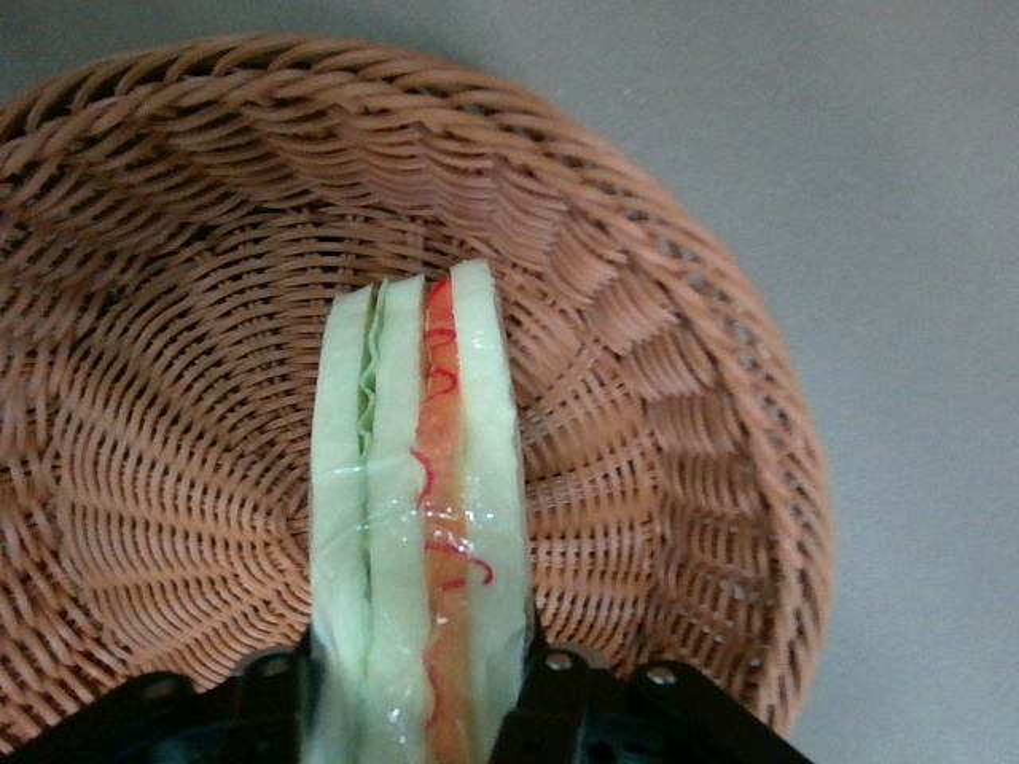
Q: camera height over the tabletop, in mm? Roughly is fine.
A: roughly 213 mm
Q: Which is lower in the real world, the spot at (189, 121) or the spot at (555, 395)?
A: the spot at (555, 395)
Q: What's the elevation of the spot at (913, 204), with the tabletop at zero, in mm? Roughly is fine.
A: roughly 0 mm
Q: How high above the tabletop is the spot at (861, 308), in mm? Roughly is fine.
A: roughly 0 mm
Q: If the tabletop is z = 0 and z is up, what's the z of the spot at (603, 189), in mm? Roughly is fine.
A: roughly 55 mm
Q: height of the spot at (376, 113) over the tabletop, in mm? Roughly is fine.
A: roughly 51 mm
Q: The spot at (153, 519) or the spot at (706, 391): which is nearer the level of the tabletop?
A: the spot at (153, 519)
